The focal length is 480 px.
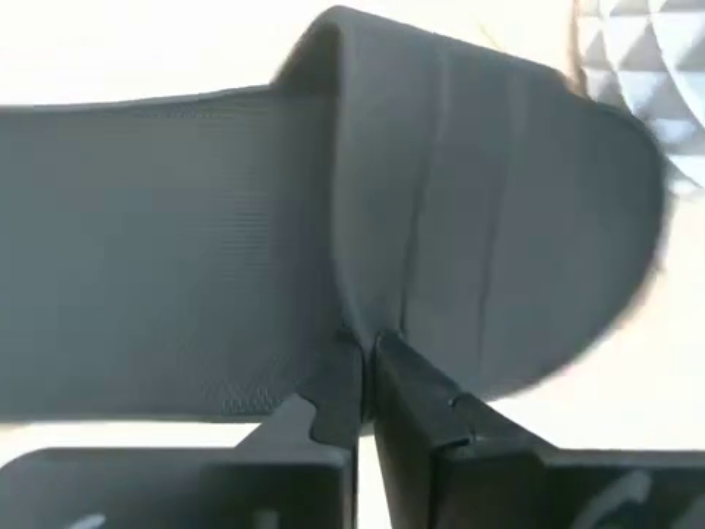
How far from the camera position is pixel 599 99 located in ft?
0.559

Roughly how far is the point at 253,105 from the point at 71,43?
0.061 m

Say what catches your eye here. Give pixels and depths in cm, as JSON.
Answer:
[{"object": "wide strap", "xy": [435, 252], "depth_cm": 13.3}]

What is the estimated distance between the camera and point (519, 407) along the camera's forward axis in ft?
0.554

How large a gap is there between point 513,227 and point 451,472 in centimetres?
10.2

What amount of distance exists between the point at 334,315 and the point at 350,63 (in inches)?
2.56

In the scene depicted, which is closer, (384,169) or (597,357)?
(384,169)

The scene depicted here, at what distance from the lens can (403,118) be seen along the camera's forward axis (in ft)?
0.404

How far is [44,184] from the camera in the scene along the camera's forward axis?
0.410 feet

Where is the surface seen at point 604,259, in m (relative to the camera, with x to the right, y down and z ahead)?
(0.081, -0.002, 0.160)

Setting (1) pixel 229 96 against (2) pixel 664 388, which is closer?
(1) pixel 229 96

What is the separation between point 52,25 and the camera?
136 mm

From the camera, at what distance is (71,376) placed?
0.123 m

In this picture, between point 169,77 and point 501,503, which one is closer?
point 501,503

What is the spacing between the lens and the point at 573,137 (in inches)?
6.04

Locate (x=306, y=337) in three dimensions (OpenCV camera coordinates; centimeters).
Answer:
(-1.3, 2.0, 13.3)

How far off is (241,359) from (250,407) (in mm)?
14

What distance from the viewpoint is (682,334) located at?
0.606 ft
